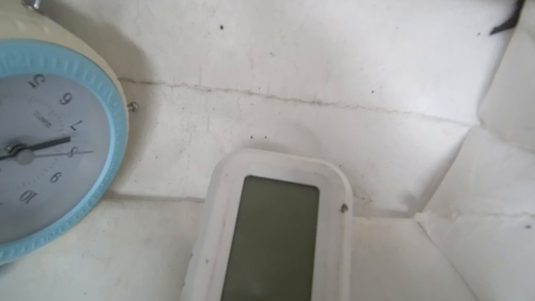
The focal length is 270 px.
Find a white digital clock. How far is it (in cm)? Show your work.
Location: (273, 274)
Opposite edges: (184, 285), (348, 288)
Apparent span = √((348 - 184)² + (288 - 285)²) = 164 px
Physical span ≈ 5.2 cm
Depth = focal length × physical span / apparent span = 270 × 5.2 / 164 = 8.6 cm
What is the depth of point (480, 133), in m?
0.134
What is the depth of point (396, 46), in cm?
12.5
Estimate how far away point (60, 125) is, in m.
0.096
